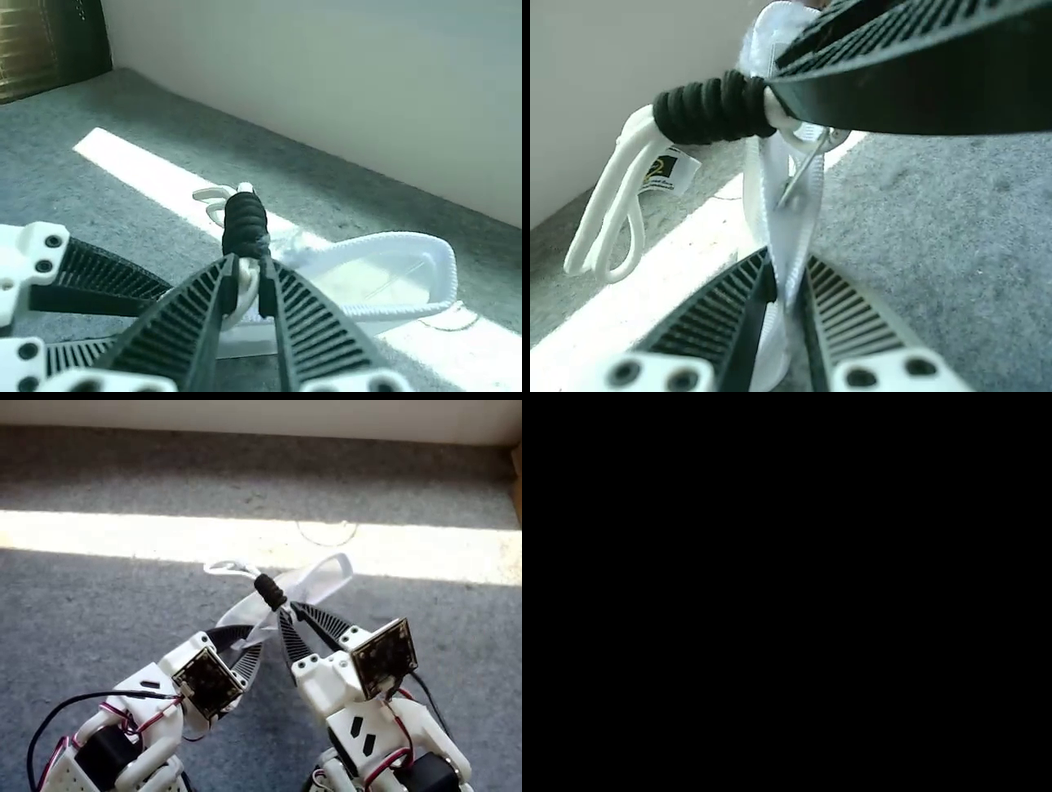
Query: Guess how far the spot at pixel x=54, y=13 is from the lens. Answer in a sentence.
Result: Measured from the camera, the spot at pixel x=54, y=13 is 65.8 cm away.
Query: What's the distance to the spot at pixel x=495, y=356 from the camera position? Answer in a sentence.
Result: The picture puts the spot at pixel x=495, y=356 at a depth of 32.9 cm.
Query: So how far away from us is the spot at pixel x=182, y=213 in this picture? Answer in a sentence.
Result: The spot at pixel x=182, y=213 has a depth from the camera of 42.7 cm.
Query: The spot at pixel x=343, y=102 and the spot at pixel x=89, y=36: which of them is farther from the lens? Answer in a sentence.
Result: Of the spot at pixel x=343, y=102 and the spot at pixel x=89, y=36, the more remote from the camera is the spot at pixel x=89, y=36.
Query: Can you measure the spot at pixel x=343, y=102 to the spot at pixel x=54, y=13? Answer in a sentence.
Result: The distance of the spot at pixel x=343, y=102 from the spot at pixel x=54, y=13 is about 54.4 cm.
